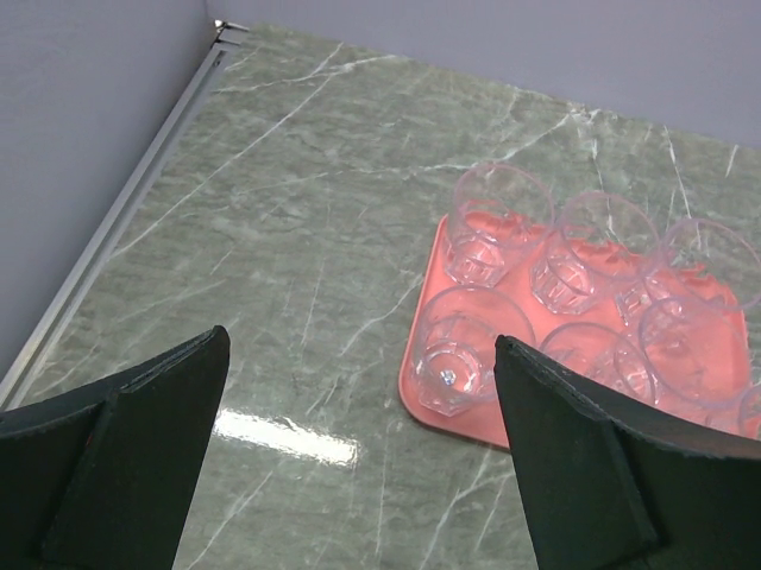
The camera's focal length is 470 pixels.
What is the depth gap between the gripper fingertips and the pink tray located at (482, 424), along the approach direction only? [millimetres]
75mm from the fingertips.

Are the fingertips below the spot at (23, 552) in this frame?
No.

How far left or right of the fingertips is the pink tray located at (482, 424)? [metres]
For the pink tray located at (482, 424): 0.089m to the right.

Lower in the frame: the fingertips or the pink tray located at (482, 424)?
In the frame, the pink tray located at (482, 424) appears lower than the fingertips.

